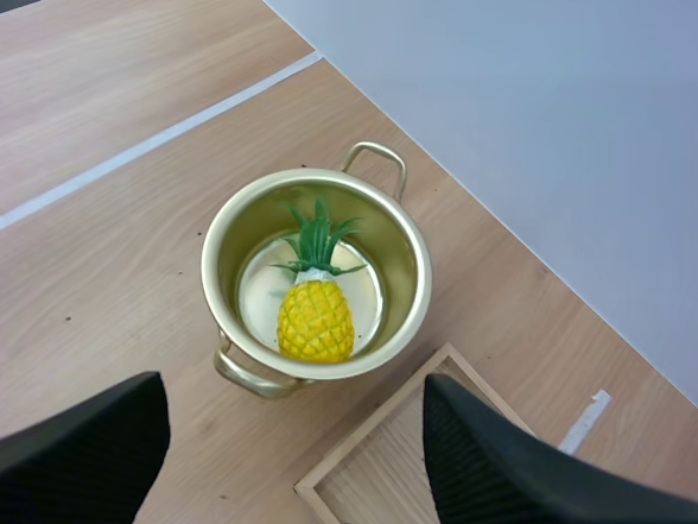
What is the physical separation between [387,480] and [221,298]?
7.01 inches

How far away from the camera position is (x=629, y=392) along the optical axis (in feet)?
1.330

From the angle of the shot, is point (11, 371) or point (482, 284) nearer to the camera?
point (11, 371)

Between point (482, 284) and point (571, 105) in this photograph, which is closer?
point (571, 105)

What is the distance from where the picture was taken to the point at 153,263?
15.04 inches

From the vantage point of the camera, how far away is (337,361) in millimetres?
304

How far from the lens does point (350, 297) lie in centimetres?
39.3

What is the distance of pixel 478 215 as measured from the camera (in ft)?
1.516

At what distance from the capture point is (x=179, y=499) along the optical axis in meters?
0.311

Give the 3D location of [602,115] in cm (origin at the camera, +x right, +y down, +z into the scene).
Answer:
(18.0, -10.4, 32.5)

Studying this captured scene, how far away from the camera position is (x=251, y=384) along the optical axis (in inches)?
10.35

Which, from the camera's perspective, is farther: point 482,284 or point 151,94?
point 151,94

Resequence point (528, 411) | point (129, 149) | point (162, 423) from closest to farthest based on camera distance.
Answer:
point (162, 423) → point (528, 411) → point (129, 149)

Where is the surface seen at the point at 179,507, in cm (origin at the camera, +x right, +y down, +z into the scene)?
(-11.5, 16.8, 30.9)

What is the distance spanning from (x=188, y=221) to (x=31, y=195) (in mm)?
131

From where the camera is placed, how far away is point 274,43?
518mm

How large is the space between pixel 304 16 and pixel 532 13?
0.897 ft

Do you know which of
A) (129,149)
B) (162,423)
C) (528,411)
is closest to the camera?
(162,423)

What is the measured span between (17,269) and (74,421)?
0.351 m

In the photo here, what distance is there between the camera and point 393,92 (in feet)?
1.543

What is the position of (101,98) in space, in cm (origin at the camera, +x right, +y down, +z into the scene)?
(-24.0, -15.9, 44.5)

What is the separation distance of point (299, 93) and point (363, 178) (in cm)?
12.4

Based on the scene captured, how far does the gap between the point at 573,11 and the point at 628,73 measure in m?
0.054
